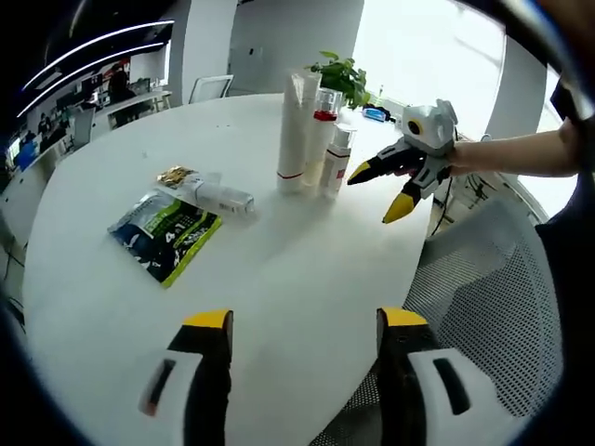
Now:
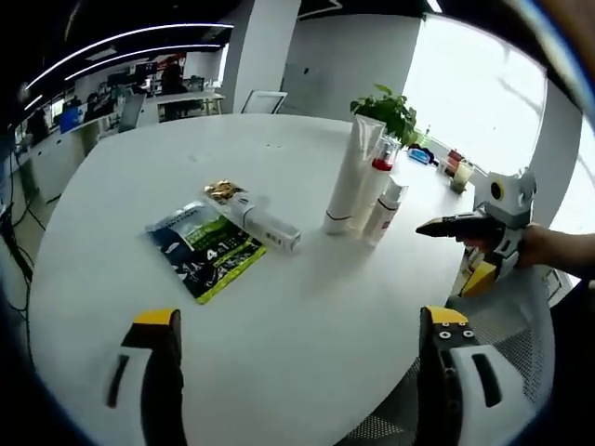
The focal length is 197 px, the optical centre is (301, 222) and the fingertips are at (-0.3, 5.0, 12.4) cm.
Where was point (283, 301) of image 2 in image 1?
[245, 268]
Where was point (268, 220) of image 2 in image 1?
[218, 191]
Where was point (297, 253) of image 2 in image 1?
[254, 218]
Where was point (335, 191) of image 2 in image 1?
[281, 150]
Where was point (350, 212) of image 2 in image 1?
[300, 168]
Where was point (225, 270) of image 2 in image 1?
[185, 249]
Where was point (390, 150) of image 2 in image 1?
[331, 101]
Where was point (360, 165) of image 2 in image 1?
[300, 119]
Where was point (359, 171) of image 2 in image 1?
[301, 125]
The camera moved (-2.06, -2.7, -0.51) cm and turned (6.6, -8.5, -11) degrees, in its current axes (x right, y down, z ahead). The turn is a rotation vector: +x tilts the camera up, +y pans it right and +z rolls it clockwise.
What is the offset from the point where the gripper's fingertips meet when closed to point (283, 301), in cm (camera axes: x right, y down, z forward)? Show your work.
Match in image 1: (245, 268)
Lens distortion: too large to triangulate
Estimated depth ≈ 21.3 cm
Right of the camera ≈ -2.1 cm
Down from the camera ≈ 9.1 cm
From the fingertips = (right, down, depth) - fingertips = (-2.1, 9.1, 21.3) - (-0.3, 5.0, 12.4) = (-1.8, 4.1, 8.9) cm
Between the fingers? no
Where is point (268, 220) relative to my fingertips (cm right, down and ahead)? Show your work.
Match in image 1: (218, 191)
Lens distortion: too large to triangulate
Estimated depth ≈ 27.3 cm
Right of the camera = (x - centre x) × depth / focal length = (268 - 301) × 27.3 / 197 = -4.6 cm
Down from the camera = (y - centre y) × depth / focal length = (220 - 222) × 27.3 / 197 = -0.3 cm
From the fingertips = (right, down, depth) - fingertips = (-4.6, -0.3, 27.3) - (-0.3, 5.0, 12.4) = (-4.3, -5.3, 14.9) cm
Between the fingers? no
